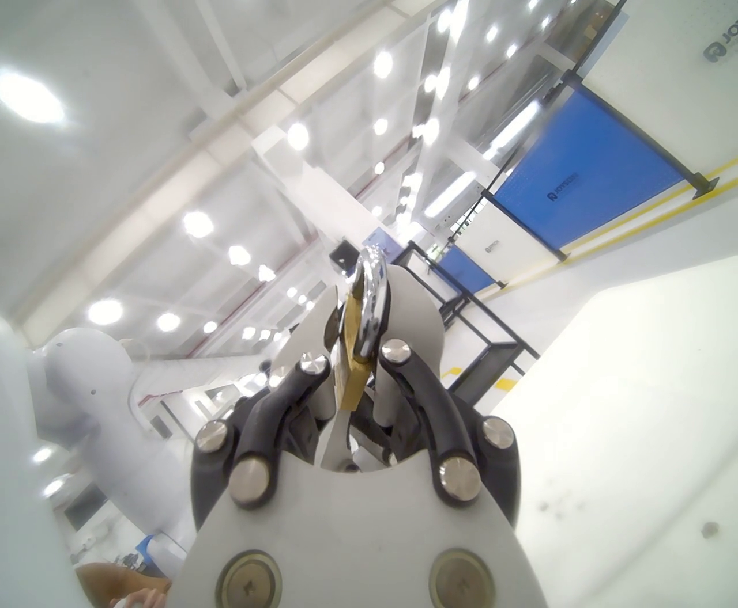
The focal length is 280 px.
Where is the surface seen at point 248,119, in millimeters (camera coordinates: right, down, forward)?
(-945, -1424, 2255)

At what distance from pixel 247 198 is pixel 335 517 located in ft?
11.631

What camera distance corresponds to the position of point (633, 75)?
143.1 cm

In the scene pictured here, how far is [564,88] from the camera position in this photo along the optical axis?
176.4cm

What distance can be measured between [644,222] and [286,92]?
2982 millimetres

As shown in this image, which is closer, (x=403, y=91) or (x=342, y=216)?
(x=342, y=216)

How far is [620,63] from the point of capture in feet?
4.704

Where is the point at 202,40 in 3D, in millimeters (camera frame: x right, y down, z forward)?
(-1118, -1751, 1812)

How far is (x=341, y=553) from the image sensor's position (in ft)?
0.154

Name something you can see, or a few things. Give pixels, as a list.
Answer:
- corner panel (699, 29)

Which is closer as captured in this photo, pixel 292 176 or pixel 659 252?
pixel 659 252

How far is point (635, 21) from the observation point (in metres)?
1.231

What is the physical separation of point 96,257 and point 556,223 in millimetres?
4055

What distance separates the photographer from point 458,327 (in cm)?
441.6

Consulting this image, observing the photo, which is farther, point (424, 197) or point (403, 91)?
point (424, 197)

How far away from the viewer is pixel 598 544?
0.744 ft

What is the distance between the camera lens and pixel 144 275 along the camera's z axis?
2.867 meters

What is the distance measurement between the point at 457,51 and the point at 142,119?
3291mm
